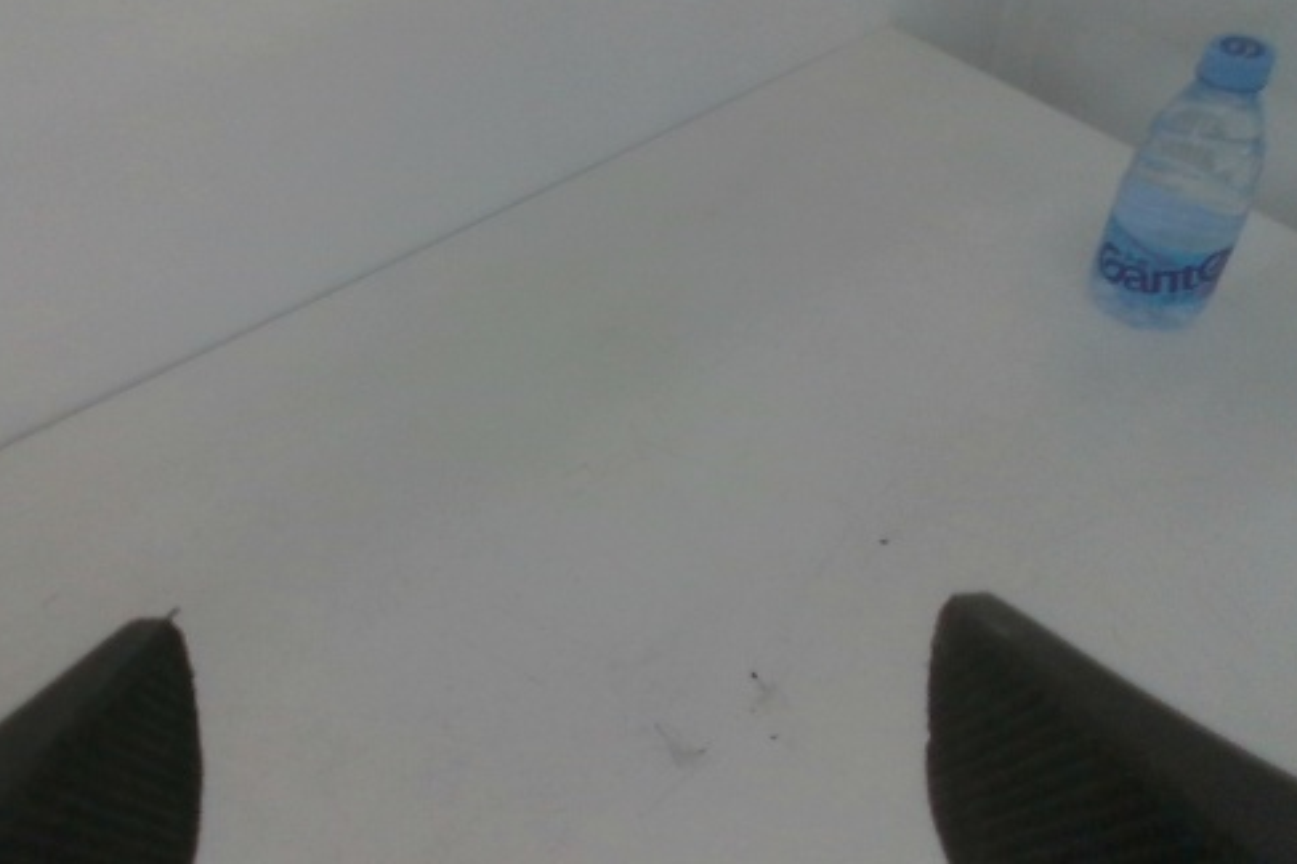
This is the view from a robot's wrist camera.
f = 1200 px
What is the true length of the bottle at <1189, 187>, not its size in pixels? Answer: 6.4 inches.
